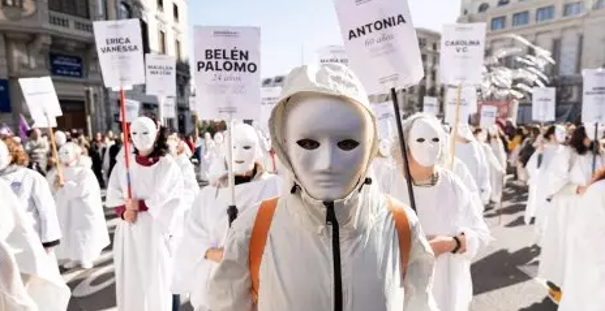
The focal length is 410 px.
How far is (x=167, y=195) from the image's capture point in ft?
13.3

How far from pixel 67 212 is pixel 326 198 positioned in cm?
583

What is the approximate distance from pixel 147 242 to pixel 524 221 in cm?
738

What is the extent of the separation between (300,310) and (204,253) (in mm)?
1938

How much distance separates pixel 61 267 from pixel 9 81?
15524 mm

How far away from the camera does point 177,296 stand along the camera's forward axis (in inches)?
167

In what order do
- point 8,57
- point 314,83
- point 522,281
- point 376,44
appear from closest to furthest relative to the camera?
point 314,83, point 376,44, point 522,281, point 8,57

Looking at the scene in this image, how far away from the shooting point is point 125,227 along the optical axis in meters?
4.00

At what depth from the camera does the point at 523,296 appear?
4.60 meters

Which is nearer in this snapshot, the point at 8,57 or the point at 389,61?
the point at 389,61

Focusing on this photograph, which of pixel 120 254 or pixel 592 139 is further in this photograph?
pixel 592 139

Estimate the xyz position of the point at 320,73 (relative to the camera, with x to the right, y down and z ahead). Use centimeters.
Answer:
(5, -24, 120)

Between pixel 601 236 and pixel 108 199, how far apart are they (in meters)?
4.36

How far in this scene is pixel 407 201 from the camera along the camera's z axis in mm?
2789

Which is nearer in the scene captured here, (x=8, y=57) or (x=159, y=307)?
(x=159, y=307)

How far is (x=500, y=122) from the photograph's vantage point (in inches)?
686

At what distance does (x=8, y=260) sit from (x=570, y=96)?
53.4 metres

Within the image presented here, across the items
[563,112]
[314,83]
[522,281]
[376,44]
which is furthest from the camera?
[563,112]

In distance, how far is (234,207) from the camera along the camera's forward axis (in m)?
2.61

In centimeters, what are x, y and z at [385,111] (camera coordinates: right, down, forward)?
(170, -90, 833)

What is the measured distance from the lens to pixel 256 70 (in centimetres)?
303

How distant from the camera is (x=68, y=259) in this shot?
20.2 feet

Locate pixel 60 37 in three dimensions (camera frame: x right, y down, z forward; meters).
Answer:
(-10.83, -5.30, 19.25)
